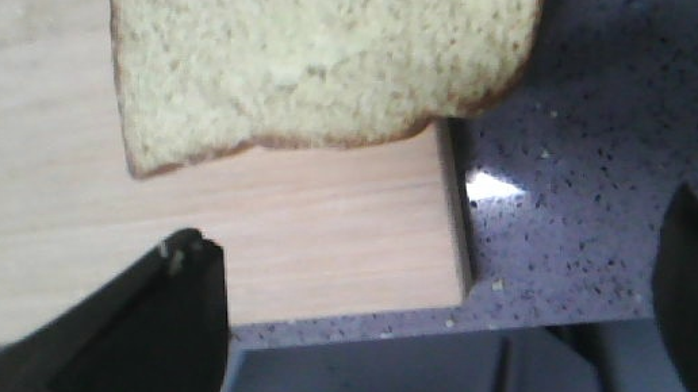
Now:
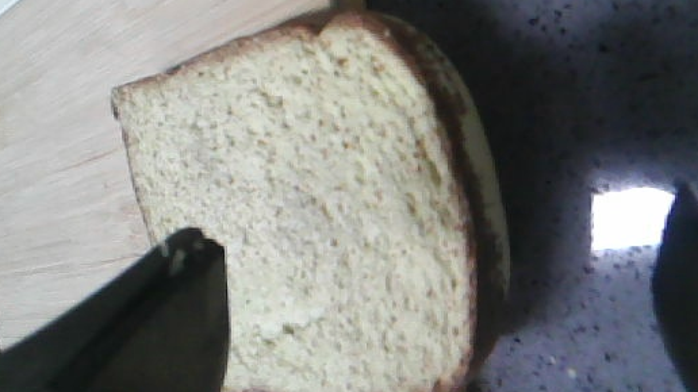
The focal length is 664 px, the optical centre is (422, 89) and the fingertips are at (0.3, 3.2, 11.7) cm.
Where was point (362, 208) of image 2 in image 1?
out of view
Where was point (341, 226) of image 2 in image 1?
out of view
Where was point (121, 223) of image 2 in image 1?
[8, 1]
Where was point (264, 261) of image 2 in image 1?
[296, 2]
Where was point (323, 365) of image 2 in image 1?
[359, 96]
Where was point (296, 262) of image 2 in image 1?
out of view
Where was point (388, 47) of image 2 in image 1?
out of view
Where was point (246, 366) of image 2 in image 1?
[249, 116]
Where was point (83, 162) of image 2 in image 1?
out of view
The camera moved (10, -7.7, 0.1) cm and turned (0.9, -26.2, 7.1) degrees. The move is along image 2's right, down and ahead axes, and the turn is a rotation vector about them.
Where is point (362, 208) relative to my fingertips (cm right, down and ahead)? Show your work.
In image 1: out of view, so can't triangulate
Depth: about 17.5 cm
Right of the camera = (x - centre x) * depth / focal length = (362 - 422) * 17.5 / 664 = -1.6 cm
Down from the camera = (y - centre y) * depth / focal length = (208 - 89) * 17.5 / 664 = 3.1 cm
Offset = (right, down, depth) - fingertips = (-1.6, 3.1, 17.5) - (0.3, 3.2, 11.7) = (-1.9, -0.1, 5.8) cm
Would the fingertips close on that exact spot? no
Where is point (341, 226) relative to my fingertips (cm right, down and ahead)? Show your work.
In image 1: out of view, so can't triangulate
Depth: about 18.0 cm
Right of the camera = (x - centre x) * depth / focal length = (341 - 422) * 18.0 / 664 = -2.2 cm
Down from the camera = (y - centre y) * depth / focal length = (226 - 89) * 18.0 / 664 = 3.7 cm
Offset = (right, down, depth) - fingertips = (-2.2, 3.7, 18.0) - (0.3, 3.2, 11.7) = (-2.5, 0.5, 6.3) cm
Would the fingertips close on that exact spot? no
